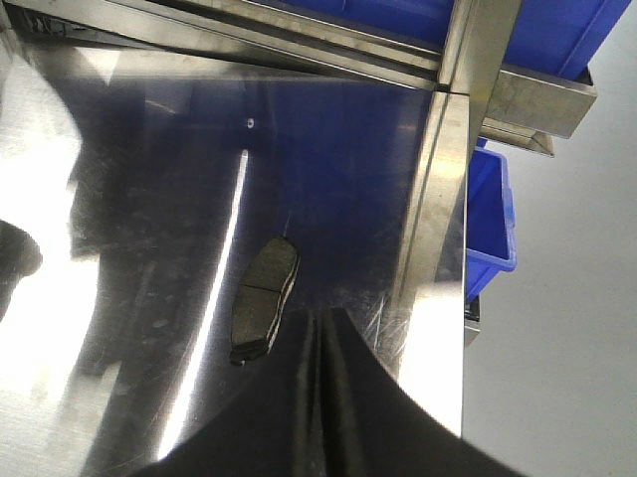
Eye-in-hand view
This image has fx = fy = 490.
The estimated depth of the spot at [374, 249] from the camera is 41cm.
Weighing the spot at [205, 457] against the spot at [392, 92] for camera distance, the nearer is the spot at [205, 457].
For the spot at [263, 99] versus the spot at [245, 435], closer to the camera is the spot at [245, 435].
A straight line from the spot at [205, 457] to the spot at [342, 68] would be 59cm long.
